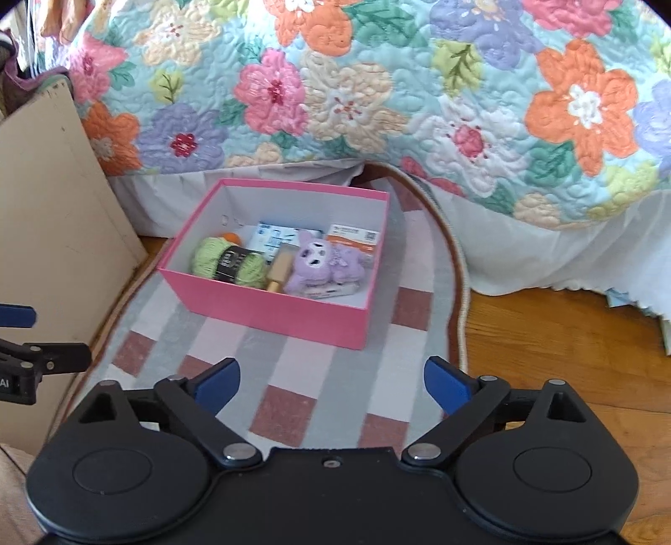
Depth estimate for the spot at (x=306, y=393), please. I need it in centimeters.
37.7
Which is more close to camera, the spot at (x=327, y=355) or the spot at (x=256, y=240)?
spot at (x=327, y=355)
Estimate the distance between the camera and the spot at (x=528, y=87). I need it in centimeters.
21.9
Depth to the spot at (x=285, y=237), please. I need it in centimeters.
50.7
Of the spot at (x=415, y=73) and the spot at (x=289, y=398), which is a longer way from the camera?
spot at (x=289, y=398)
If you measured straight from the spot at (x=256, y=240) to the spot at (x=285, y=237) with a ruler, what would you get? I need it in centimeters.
5.1
